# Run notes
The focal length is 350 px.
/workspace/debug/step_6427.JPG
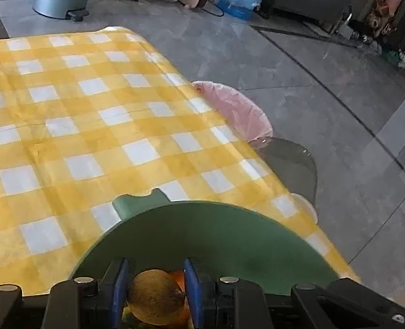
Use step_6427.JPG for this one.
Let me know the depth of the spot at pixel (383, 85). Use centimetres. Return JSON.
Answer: {"answer_cm": 281.6}
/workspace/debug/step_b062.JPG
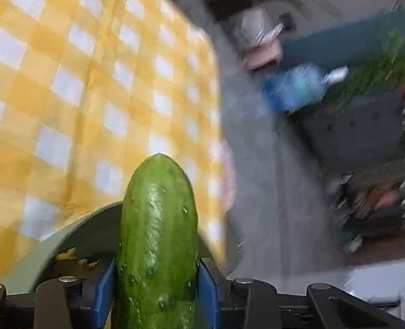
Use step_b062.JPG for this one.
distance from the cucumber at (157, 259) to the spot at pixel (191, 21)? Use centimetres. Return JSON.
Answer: {"answer_cm": 161.2}
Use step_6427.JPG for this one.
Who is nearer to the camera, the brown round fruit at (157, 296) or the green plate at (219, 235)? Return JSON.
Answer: {"answer": "brown round fruit"}
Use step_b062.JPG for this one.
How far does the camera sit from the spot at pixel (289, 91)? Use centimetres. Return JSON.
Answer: {"answer_cm": 231.4}
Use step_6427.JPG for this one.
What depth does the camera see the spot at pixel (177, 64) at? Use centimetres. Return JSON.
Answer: {"answer_cm": 142.0}
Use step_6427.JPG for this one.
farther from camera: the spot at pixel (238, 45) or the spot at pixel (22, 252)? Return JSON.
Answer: {"answer": "spot at pixel (238, 45)"}
